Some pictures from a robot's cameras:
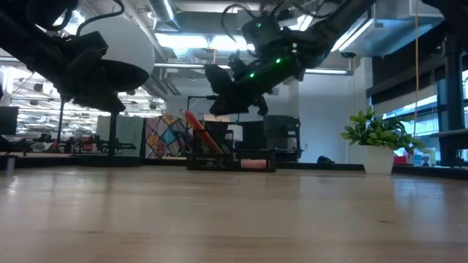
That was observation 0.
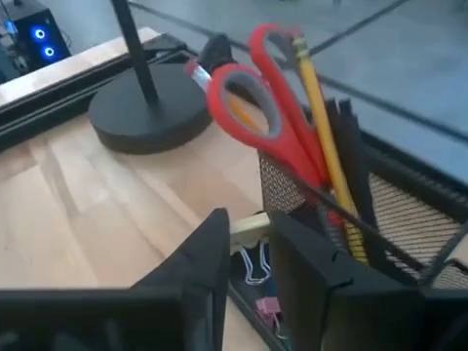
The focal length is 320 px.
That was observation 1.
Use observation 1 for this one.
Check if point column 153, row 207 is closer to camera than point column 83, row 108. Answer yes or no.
yes
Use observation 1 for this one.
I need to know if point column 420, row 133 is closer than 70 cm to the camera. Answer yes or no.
no
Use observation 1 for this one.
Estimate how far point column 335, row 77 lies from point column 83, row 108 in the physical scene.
Roughly 183 cm.
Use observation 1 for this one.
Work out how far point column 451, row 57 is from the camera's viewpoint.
It's about 201 cm away.
